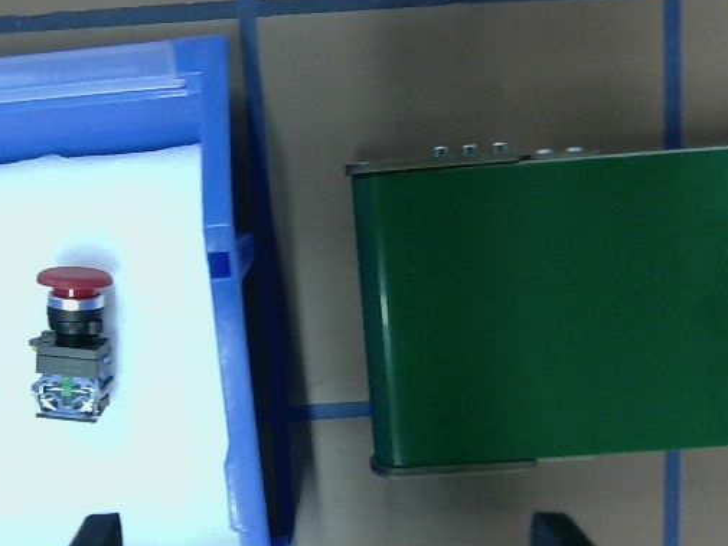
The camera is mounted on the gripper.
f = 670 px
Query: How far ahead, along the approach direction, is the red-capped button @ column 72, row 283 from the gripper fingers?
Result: I'd say 0.19 meters.
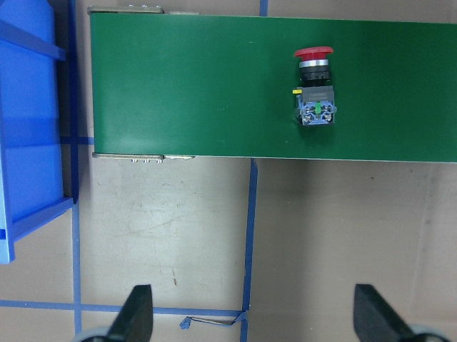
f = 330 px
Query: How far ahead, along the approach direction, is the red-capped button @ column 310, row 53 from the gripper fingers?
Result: I'd say 0.20 meters.
